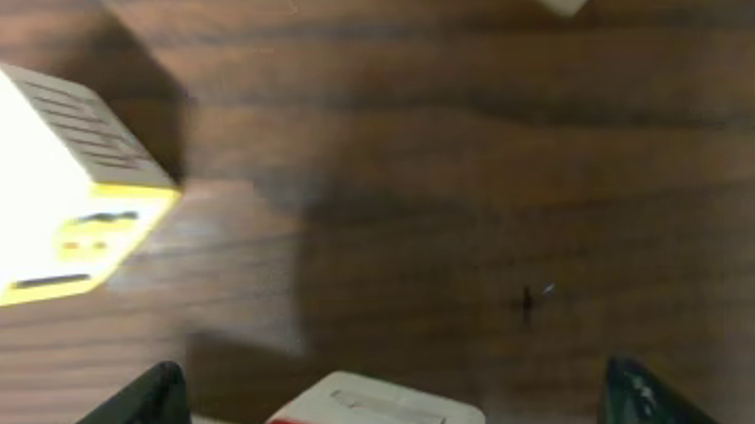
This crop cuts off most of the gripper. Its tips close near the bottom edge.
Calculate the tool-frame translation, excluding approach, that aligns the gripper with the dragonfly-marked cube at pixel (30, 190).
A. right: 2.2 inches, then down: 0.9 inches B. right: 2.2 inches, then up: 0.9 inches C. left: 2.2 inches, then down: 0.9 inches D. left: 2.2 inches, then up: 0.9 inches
D.
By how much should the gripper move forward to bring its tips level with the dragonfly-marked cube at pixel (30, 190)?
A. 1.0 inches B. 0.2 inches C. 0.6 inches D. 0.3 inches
A.
